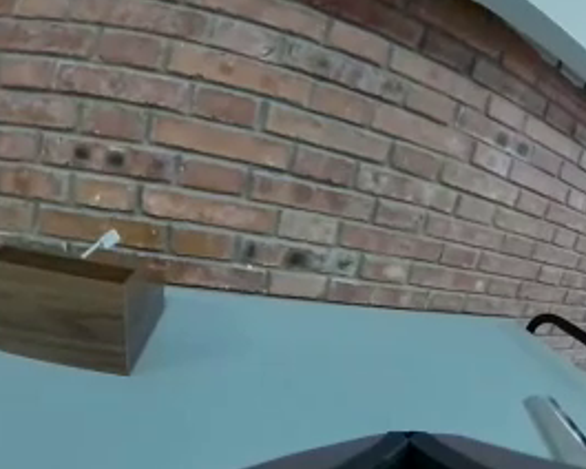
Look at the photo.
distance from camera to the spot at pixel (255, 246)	63.1 cm
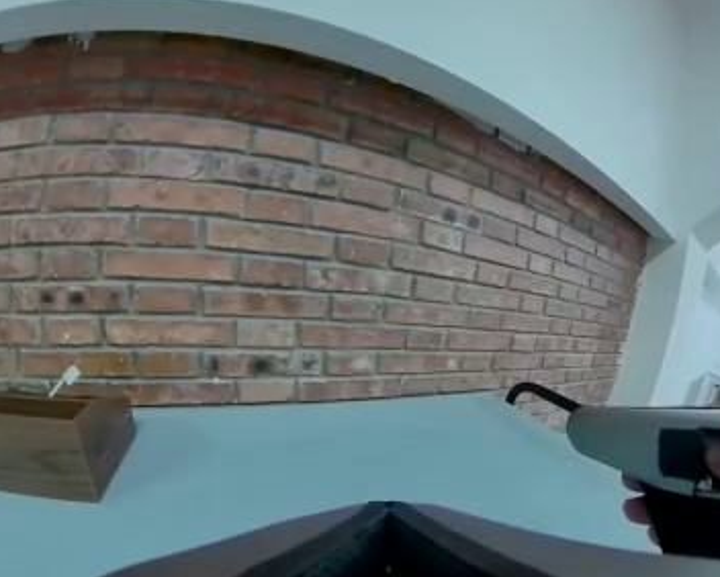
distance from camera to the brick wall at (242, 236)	54.2 cm
